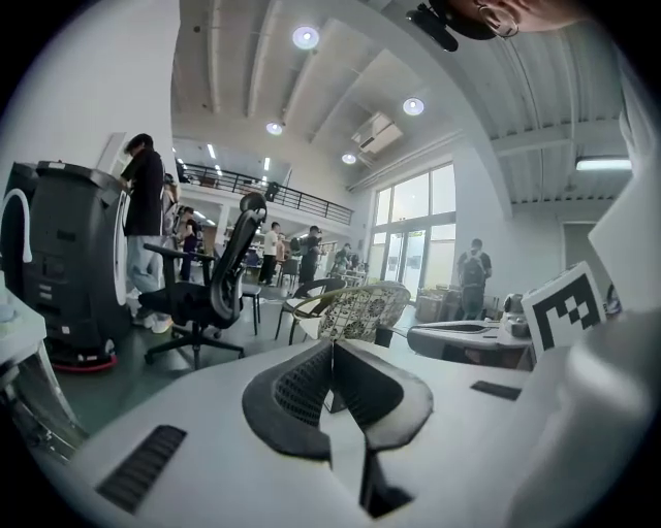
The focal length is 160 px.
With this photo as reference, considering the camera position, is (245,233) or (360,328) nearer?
(360,328)

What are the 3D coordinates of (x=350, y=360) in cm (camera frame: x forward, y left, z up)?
(8.4, -1.2, -5.8)

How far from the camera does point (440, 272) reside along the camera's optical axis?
355.9 cm

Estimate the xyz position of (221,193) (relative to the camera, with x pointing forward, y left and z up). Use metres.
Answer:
(4.323, 3.627, 2.340)

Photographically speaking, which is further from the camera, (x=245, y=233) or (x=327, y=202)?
(x=327, y=202)

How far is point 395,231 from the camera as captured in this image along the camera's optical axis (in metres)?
4.97

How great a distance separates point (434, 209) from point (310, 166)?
15.020ft

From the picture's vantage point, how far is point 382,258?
5.28 m

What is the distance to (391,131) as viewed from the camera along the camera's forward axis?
141.18 inches

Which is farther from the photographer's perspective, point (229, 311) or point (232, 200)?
point (232, 200)

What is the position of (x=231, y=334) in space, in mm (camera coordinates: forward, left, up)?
(1220, 904, -655)

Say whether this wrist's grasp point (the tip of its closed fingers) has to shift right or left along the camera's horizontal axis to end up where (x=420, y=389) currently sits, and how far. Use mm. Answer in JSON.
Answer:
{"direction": "right", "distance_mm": 30}

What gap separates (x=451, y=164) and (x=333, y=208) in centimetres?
443.9

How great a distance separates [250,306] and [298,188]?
4.89m

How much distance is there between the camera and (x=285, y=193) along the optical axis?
17.744ft

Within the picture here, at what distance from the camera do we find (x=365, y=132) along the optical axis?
151.35 inches

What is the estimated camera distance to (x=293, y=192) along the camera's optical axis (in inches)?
215.15

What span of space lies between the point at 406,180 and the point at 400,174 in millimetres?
352

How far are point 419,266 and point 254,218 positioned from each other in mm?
4476

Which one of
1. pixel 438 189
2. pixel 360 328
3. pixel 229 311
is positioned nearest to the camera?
pixel 360 328

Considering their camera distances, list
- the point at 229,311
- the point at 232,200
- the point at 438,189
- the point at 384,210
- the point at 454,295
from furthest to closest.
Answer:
1. the point at 384,210
2. the point at 232,200
3. the point at 438,189
4. the point at 454,295
5. the point at 229,311

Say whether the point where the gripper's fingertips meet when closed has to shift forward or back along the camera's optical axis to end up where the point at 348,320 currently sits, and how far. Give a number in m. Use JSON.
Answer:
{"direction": "forward", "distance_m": 0.398}

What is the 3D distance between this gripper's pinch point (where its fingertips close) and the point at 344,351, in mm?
19

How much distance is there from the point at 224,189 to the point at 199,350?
223.74 inches

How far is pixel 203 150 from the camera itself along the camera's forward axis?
372.2 centimetres

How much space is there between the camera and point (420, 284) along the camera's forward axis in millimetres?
3999

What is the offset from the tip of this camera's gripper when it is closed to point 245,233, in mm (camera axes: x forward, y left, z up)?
(715, 498, 226)
